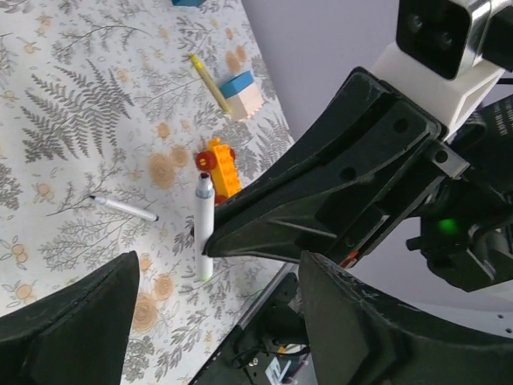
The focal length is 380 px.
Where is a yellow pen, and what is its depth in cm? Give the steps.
Pixel: (200, 67)
Endpoints: (190, 54), (229, 112)
Apparent span = sqrt((229 - 190)^2 + (112 - 54)^2) = 70 px
Physical span: about 10.3 cm
Depth = focal length * physical span / apparent span = 380 * 10.3 / 70 = 55.9 cm
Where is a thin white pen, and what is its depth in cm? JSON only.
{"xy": [109, 203], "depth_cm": 39.6}
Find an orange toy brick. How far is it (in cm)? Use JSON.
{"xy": [215, 159], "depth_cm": 51.7}
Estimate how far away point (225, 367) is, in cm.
48.9
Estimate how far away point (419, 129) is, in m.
0.172
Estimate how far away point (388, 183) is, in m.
0.193
